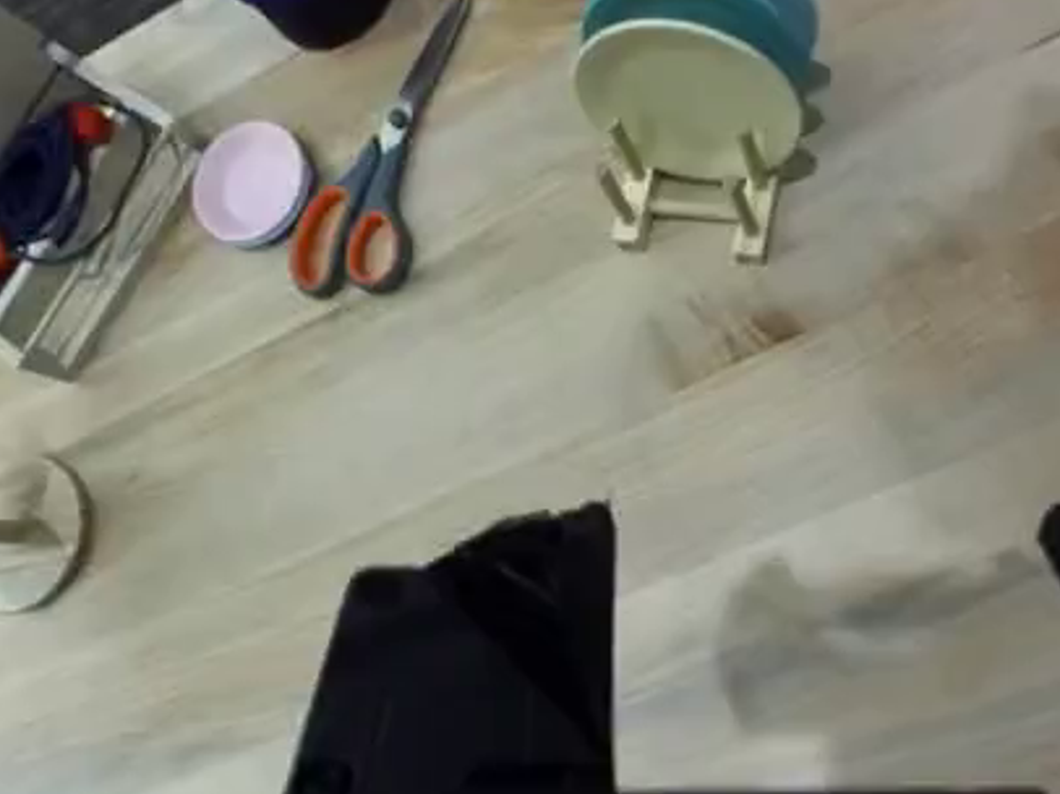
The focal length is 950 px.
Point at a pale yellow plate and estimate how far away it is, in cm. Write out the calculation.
Position in the image: (669, 79)
Opposite edges: (577, 63), (800, 138)
Apparent size = √((800 − 577)² + (138 − 63)²) = 235 px
Real size ≈ 11.2 cm
Depth = focal length × real size ÷ apparent size = 950 × 11.2 ÷ 235 = 45.3 cm
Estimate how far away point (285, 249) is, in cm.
59.8
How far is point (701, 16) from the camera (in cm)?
41.0
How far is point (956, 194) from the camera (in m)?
0.485
